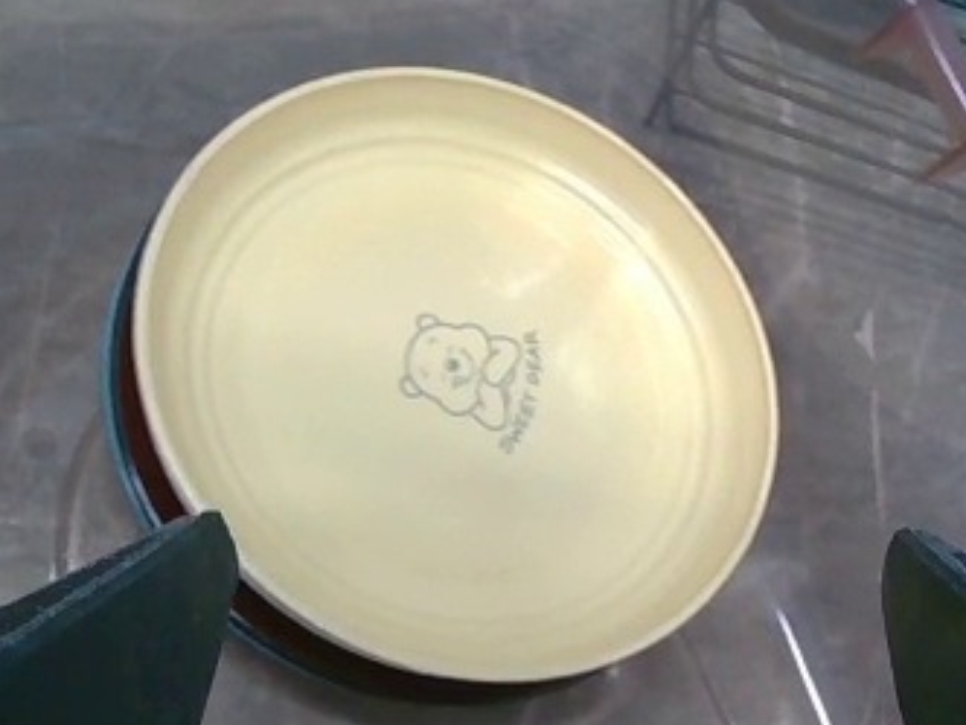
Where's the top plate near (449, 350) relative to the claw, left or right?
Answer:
left
